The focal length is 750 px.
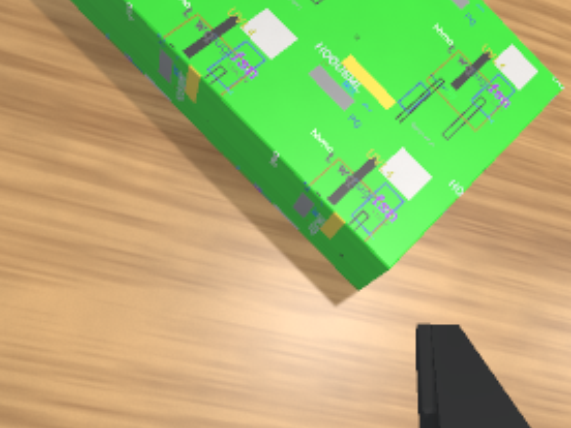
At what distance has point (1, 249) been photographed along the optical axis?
372 mm

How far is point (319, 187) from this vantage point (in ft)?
1.149

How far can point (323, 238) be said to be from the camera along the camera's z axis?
380mm

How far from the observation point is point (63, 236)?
1.242ft
